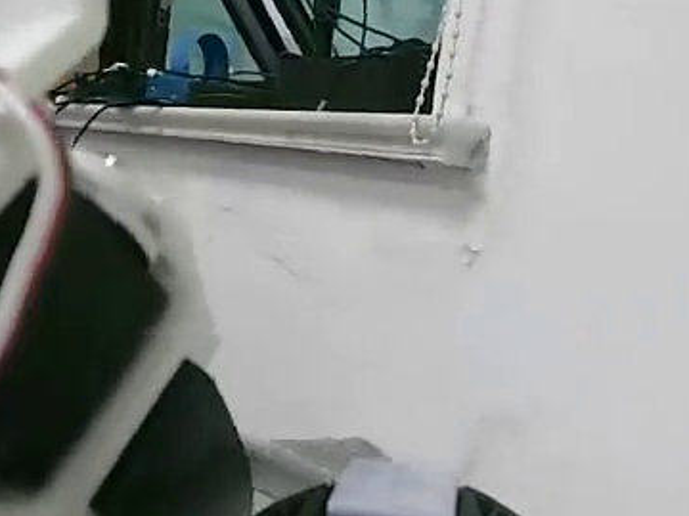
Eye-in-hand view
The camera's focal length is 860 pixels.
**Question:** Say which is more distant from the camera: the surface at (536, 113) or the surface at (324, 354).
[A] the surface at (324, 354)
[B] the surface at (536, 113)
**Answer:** A

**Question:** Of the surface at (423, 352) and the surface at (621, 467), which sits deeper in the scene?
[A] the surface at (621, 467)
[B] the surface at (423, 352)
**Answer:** B

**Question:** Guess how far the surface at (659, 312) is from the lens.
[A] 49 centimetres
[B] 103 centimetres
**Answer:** A

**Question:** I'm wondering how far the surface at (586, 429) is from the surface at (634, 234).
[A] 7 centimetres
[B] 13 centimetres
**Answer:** B

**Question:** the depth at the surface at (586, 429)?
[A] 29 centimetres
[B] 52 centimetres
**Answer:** B

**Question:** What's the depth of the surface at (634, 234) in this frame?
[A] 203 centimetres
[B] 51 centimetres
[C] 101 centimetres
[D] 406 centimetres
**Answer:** B

